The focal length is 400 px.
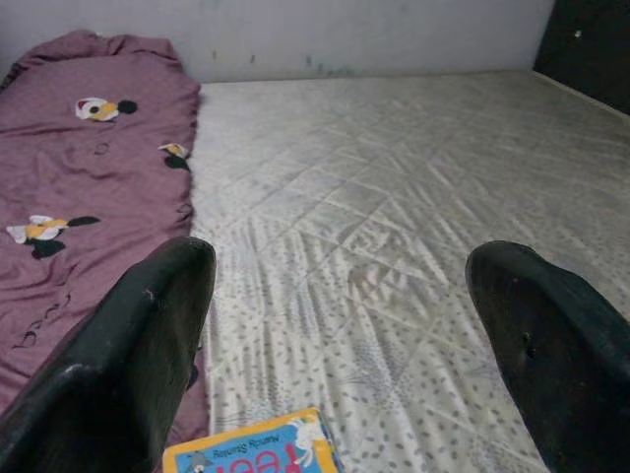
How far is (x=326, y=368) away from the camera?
477 millimetres

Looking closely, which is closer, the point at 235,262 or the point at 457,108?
the point at 235,262

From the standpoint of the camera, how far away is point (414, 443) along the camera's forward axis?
0.41 metres

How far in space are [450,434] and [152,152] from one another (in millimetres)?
705

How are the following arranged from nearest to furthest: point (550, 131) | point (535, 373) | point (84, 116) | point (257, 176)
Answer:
point (535, 373), point (257, 176), point (84, 116), point (550, 131)

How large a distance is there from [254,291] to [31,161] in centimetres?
55.5

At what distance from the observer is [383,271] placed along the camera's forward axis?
1.995 feet

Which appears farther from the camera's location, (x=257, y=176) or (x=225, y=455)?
(x=257, y=176)

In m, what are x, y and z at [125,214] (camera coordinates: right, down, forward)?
(-0.320, -0.039, 0.669)

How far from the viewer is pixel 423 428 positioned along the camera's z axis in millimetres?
423

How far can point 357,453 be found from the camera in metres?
0.40

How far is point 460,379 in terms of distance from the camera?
18.43 inches

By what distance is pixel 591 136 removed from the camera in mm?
1022

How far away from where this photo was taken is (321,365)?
48.1cm

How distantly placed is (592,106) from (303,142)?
89.2 centimetres

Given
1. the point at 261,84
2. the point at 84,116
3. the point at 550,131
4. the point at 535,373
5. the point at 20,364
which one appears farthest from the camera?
the point at 261,84

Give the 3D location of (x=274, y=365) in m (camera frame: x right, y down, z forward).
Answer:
(-0.051, 0.152, 0.480)

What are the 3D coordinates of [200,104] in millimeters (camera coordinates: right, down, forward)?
(-318, -360, 1088)

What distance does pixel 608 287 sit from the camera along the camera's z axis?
0.60 metres

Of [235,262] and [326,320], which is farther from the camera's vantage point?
[235,262]

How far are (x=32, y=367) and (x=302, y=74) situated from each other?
112.1 centimetres

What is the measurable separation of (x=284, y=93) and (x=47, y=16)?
0.65 metres

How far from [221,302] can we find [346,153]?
0.49 m
